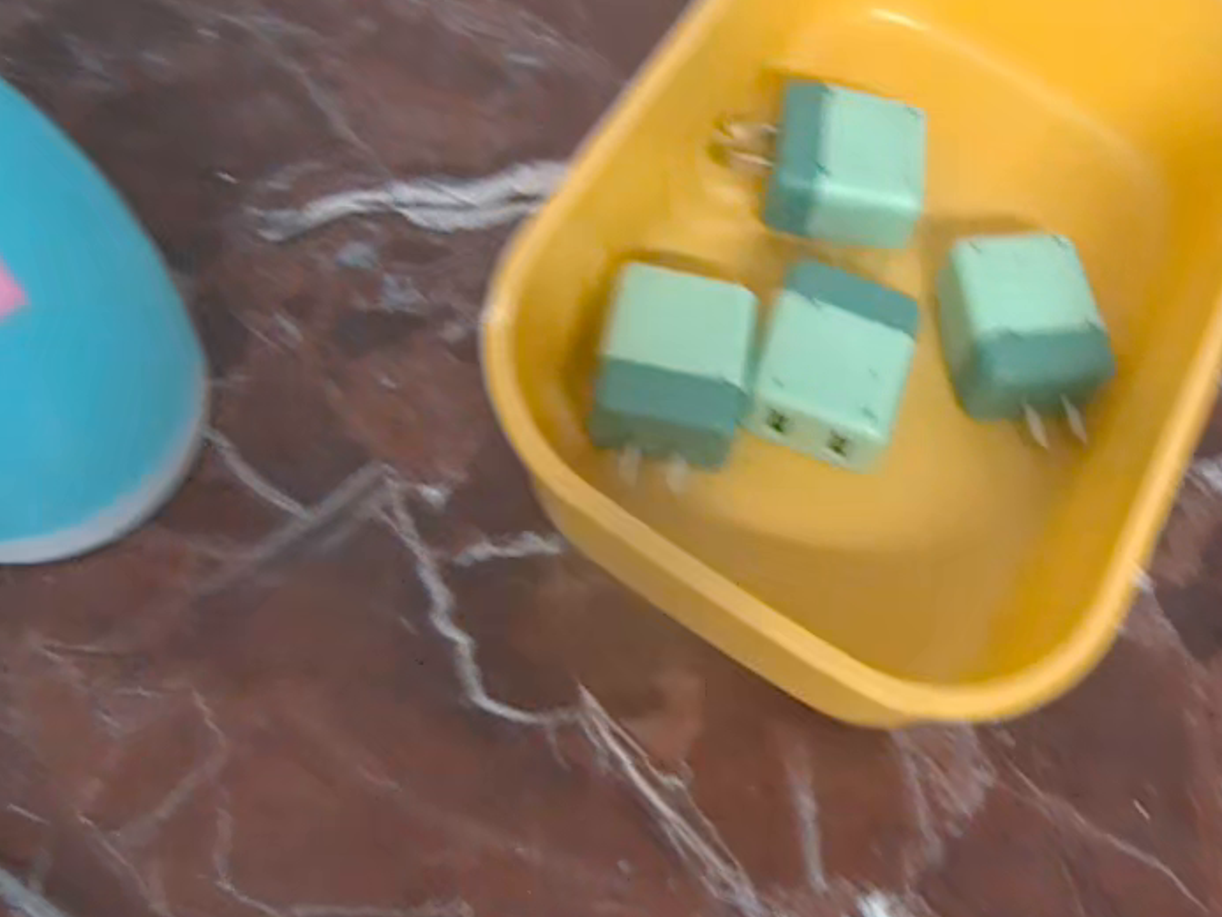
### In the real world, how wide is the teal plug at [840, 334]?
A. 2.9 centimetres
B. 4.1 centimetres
B

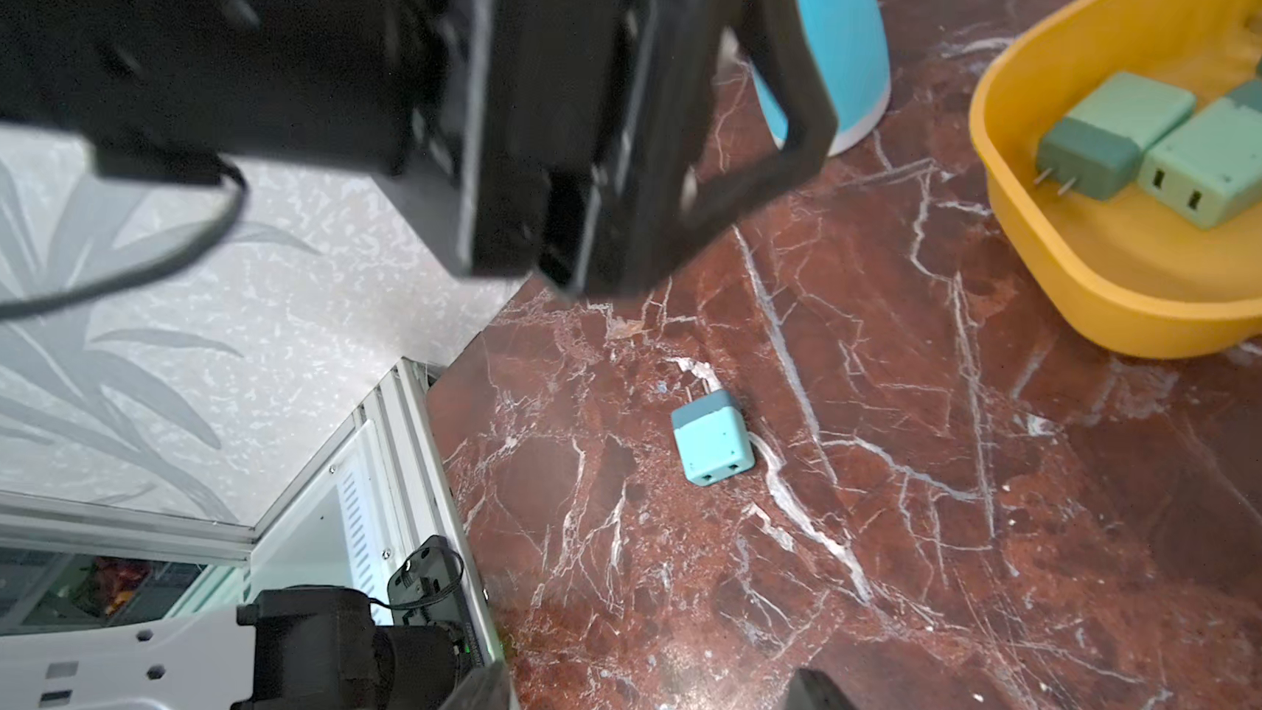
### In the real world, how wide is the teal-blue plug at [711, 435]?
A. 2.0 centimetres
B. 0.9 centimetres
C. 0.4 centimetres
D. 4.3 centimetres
D

